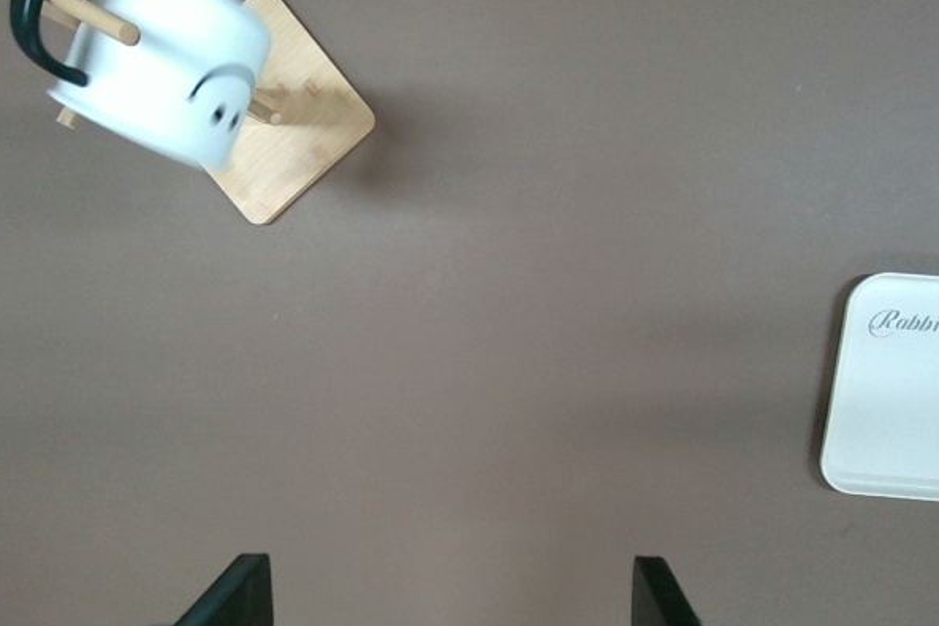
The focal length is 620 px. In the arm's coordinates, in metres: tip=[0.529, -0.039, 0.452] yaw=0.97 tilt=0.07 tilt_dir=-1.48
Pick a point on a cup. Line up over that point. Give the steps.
Cup: at (174, 92)
Going straight down, the gripper lands at: (507, 356)
Error right in the image ≈ -0.159 m
Error up in the image ≈ 0.179 m
Image right, in the arm's axes = (cos(yaw), sin(yaw)) = (cos(0.97), sin(0.97)) = (0.565, 0.825)
Image up, in the arm's axes = (-sin(yaw), cos(yaw)) = (-0.825, 0.565)
Move = error right * image right + error up * image up = -0.159 * (0.565, 0.825) + 0.179 * (-0.825, 0.565) = (-0.238, -0.030) m
New position = tip + move = (0.529, -0.039) + (-0.238, -0.030) = (0.291, -0.069) m
Length of the move = sqrt((-0.238)^2 + (-0.030)^2) = 0.240 m
Lined up before the move (within 0.02 m)? 0.240 >= 0.02, so no
